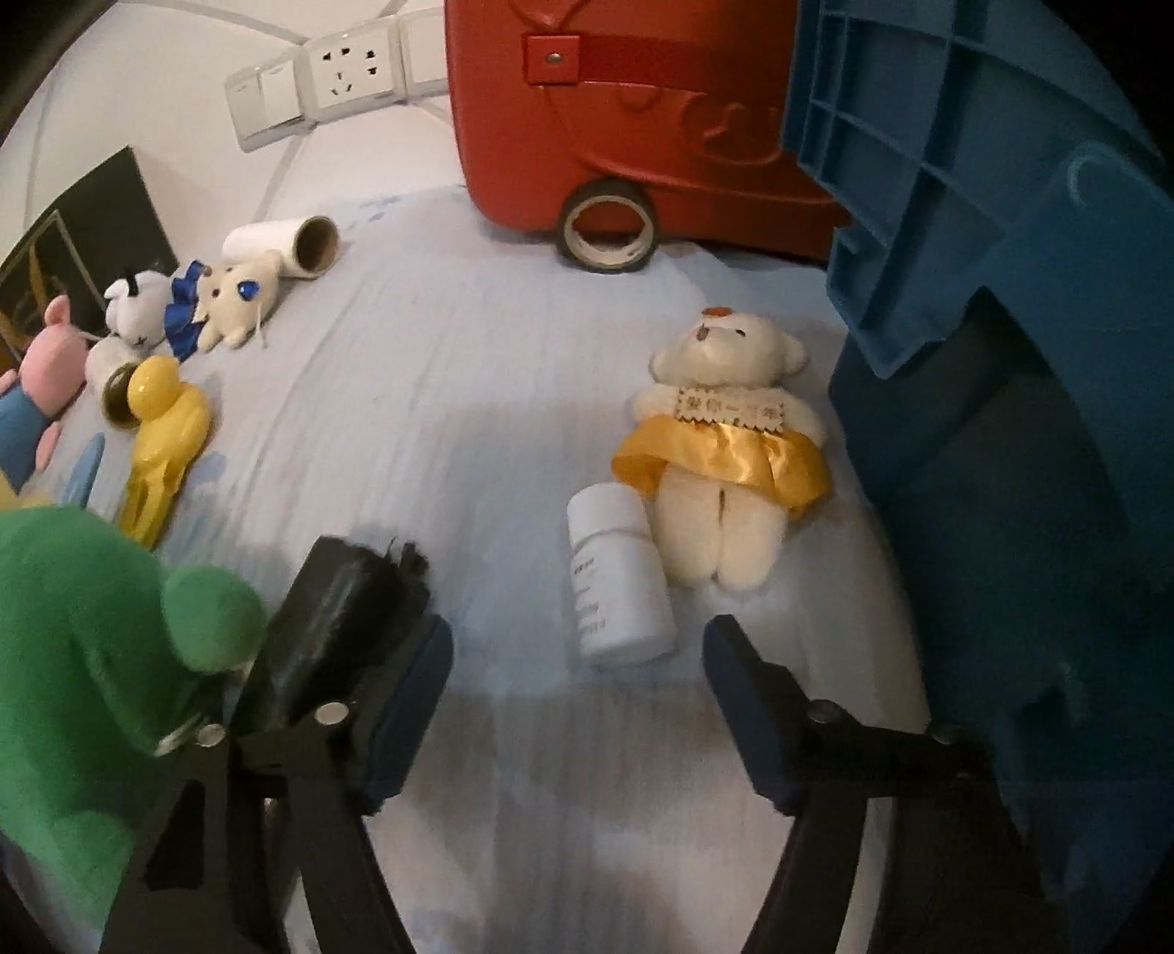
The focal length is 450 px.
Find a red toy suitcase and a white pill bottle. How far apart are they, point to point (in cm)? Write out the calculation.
Red toy suitcase: at (642, 114), depth: about 15.8 cm
White pill bottle: at (625, 624), depth: about 11.4 cm
Gap in the image plane: about 21.8 cm
Depth gap = 15.8 - 11.4 = 4.4 cm
Straight-line distance = sqrt(gap in the image plane^2 + depth gap^2) = sqrt(21.8^2 + 4.4^2) = 22.2 cm
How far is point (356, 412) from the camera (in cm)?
18.0
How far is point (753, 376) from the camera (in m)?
0.146
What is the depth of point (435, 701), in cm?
9.5
